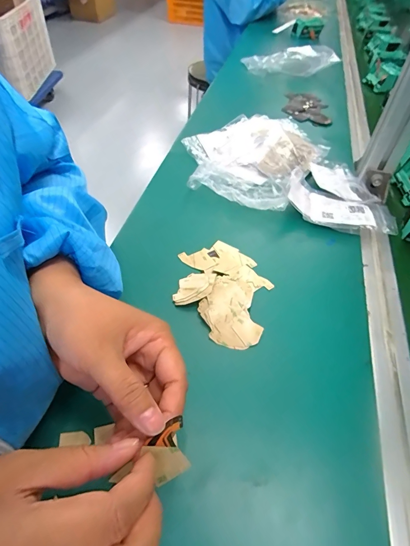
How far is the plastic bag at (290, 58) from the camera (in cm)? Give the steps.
Edge pixels: (247, 69), (338, 56)
Real span ≈ 22.5 cm
Span in pixels = √((338 − 247)² + (69 − 56)²) = 92 px
Focal length ≈ 340 px
Depth = focal length × real span / span in pixels = 340 × 22.5 / 92 = 83.2 cm
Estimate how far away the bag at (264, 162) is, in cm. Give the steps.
Edge pixels: (186, 149), (328, 149)
Real span ≈ 22.4 cm
Span in pixels = 328 − 186 = 142 px
Depth = focal length × real span / span in pixels = 340 × 22.4 / 142 = 53.6 cm
